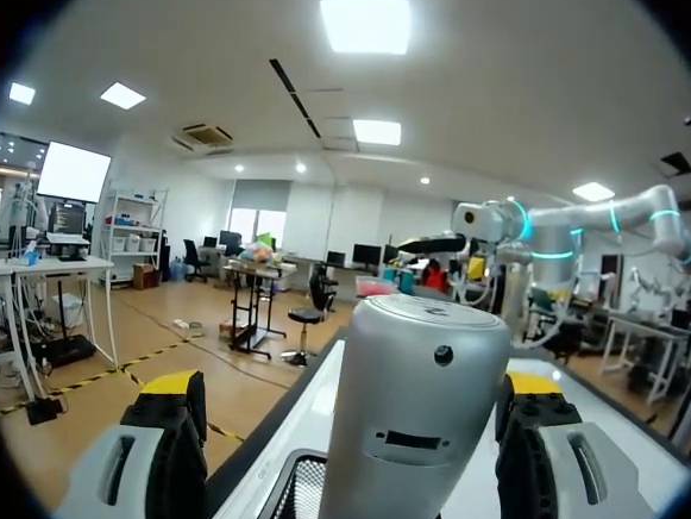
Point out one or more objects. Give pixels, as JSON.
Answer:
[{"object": "inspection probe", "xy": [415, 425]}]

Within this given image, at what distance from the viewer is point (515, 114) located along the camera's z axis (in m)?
1.82

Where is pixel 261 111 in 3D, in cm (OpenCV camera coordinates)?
(-107.7, -187.3, 266.0)

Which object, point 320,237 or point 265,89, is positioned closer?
point 265,89

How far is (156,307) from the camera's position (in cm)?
248.5

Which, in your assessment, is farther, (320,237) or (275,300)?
(320,237)

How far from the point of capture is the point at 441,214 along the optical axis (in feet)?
15.09

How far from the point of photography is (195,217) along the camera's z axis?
15.089 ft

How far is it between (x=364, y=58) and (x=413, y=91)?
0.62 metres

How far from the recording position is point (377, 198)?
4.76 metres

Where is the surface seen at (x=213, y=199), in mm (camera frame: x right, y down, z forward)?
(-2964, -1360, 4997)

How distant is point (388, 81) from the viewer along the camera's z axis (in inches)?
75.68

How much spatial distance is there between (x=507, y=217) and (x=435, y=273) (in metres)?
4.00

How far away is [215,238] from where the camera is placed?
5.15 m

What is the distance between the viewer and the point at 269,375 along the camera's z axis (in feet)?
5.63

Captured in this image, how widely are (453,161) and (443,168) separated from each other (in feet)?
1.03

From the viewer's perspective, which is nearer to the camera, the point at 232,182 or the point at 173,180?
the point at 173,180

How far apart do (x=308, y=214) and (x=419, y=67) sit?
367.0 cm
